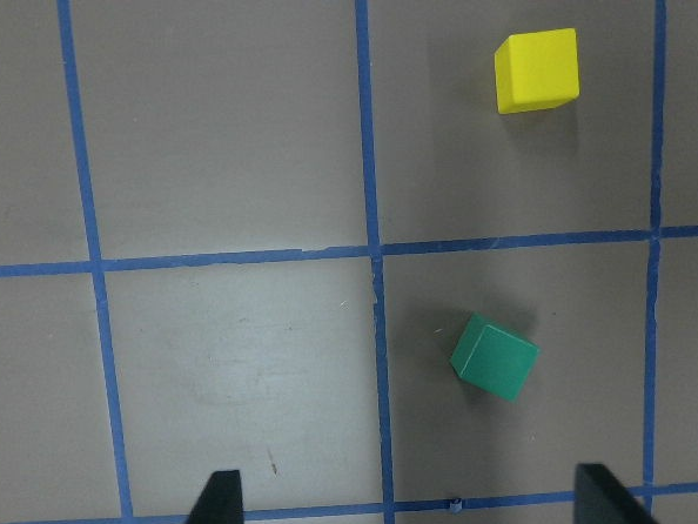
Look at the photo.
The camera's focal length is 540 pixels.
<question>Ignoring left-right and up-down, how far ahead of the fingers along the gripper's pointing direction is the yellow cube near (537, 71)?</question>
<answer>0.264m</answer>
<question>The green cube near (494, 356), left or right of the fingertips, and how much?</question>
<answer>right: 0.093m</answer>
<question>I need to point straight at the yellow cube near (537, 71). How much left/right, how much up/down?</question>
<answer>right: 0.119m and up: 0.189m</answer>
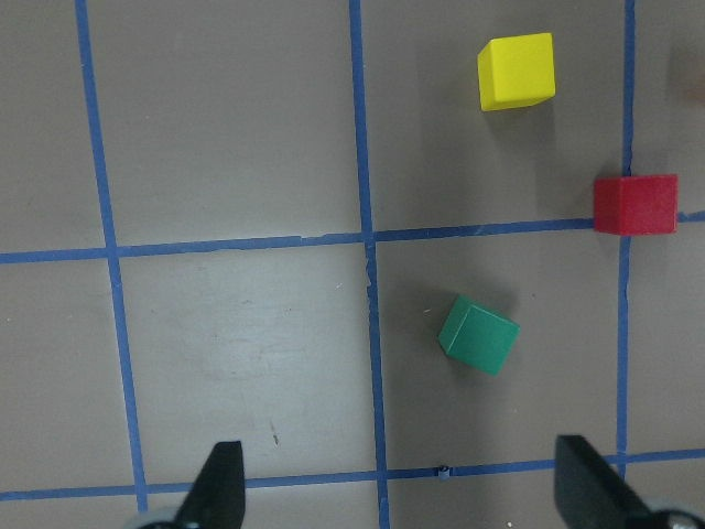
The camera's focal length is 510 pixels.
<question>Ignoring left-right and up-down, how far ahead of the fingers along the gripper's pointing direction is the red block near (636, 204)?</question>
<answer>0.276m</answer>
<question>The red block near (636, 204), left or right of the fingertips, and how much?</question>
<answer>right: 0.223m</answer>
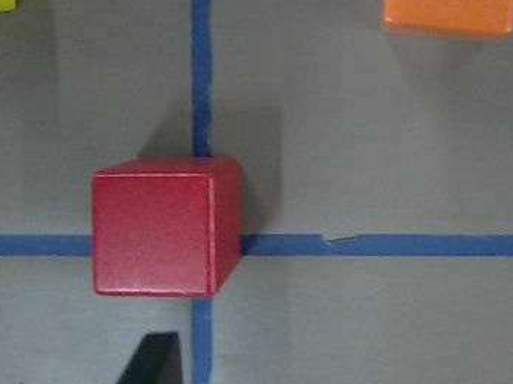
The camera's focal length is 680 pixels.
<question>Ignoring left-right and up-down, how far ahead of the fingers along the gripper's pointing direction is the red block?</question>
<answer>0.085m</answer>
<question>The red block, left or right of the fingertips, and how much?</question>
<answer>left: 0.073m</answer>
